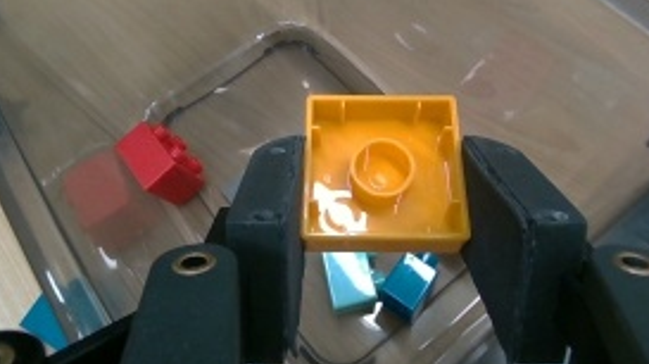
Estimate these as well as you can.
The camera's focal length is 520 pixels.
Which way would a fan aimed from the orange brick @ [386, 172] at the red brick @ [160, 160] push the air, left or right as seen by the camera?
Left.

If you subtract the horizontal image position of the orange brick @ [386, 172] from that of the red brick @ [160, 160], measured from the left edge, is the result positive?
No.

